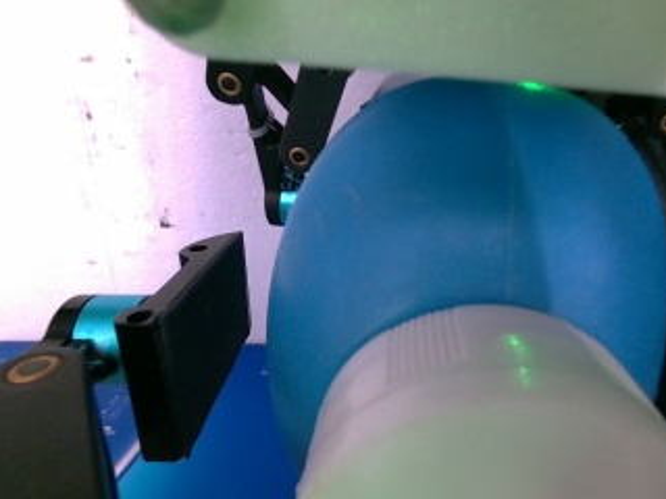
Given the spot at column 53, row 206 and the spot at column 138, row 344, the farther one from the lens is the spot at column 53, row 206.
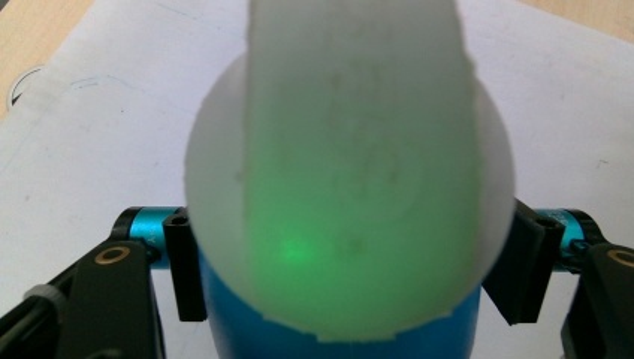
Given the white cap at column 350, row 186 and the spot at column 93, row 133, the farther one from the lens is the spot at column 93, row 133.
